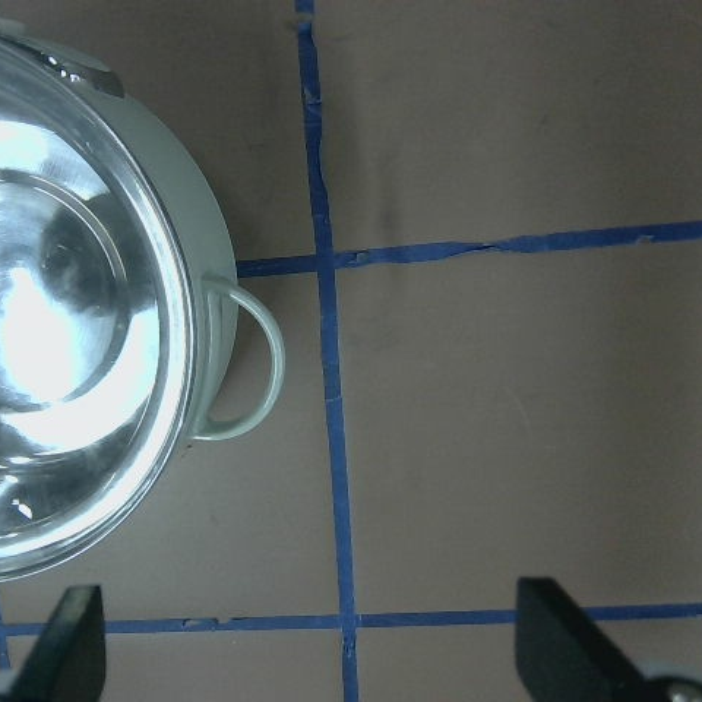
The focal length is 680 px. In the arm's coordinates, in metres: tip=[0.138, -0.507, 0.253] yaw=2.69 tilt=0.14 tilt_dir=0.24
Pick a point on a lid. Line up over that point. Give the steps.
Lid: at (34, 293)
Where the gripper would land: (320, 373)
Gap right in the image ≈ -0.146 m
Gap up in the image ≈ 0.055 m
Image right, in the arm's axes = (cos(yaw), sin(yaw)) = (cos(2.69), sin(2.69)) = (-0.900, 0.436)
Image up, in the arm's axes = (-sin(yaw), cos(yaw)) = (-0.436, -0.900)
Move = gap right × image right + gap up × image up = -0.146 × (-0.900, 0.436) + 0.055 × (-0.436, -0.900) = (0.107, -0.113) m
Target = tip + move = (0.138, -0.507) + (0.107, -0.113) = (0.245, -0.620) m
Length of the move = √(0.107² + (-0.113)²) = 0.156 m
Lined up to begin with (within 0.02 m)? 0.156 ≥ 0.02, so no
